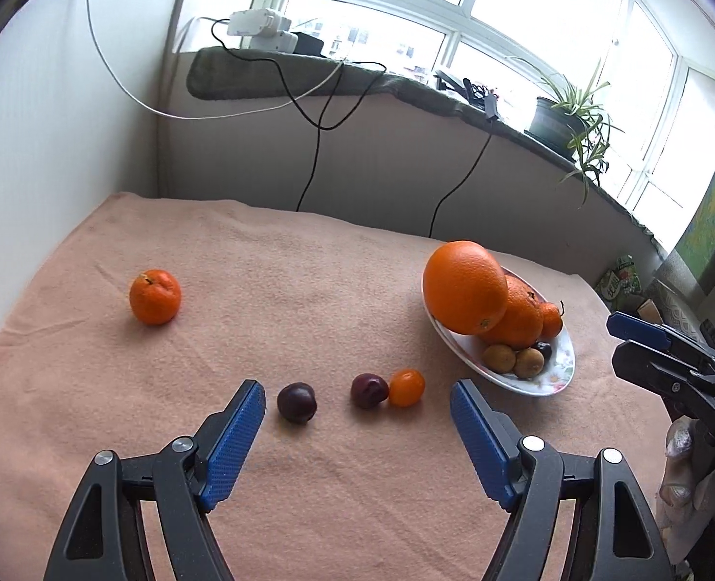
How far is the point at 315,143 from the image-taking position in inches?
16.44

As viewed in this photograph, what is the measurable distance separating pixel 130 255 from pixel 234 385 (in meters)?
0.18

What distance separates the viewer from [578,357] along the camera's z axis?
0.963 feet

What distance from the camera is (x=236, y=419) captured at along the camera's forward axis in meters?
0.08

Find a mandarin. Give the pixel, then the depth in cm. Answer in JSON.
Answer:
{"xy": [155, 297], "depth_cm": 17.4}

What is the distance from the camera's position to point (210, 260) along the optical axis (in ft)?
0.82

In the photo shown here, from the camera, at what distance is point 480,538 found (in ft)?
0.41

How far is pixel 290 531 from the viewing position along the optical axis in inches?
4.50

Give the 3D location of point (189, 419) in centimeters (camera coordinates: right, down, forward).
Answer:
(-10.0, 7.5, 14.5)

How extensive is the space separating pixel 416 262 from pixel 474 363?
164 mm

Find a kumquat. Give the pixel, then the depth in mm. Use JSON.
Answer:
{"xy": [406, 386], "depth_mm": 188}

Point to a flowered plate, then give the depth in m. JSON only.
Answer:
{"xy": [560, 370], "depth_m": 0.230}

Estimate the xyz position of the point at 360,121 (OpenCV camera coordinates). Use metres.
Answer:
(0.005, -0.258, 0.404)

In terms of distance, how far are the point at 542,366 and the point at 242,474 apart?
0.26 meters

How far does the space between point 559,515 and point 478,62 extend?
4.817 ft

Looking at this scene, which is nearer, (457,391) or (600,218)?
(457,391)

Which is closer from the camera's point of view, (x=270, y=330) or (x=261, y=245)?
(x=270, y=330)

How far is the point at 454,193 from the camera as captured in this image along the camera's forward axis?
0.50 metres

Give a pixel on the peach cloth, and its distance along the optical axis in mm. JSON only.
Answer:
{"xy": [315, 516], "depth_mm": 124}

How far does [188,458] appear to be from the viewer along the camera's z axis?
0.06m

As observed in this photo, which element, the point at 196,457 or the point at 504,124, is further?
the point at 504,124
